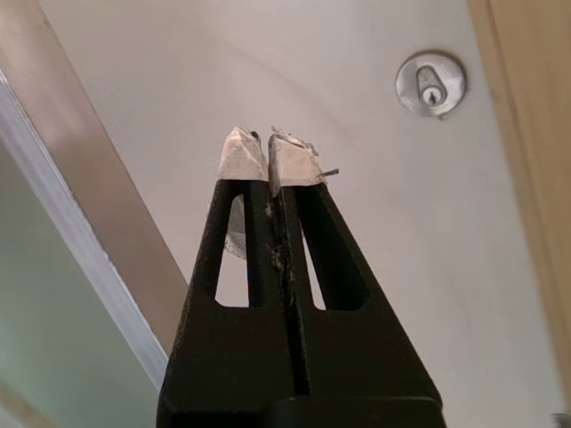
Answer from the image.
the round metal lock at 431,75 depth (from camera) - 36.3 cm
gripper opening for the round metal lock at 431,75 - 4.6 cm
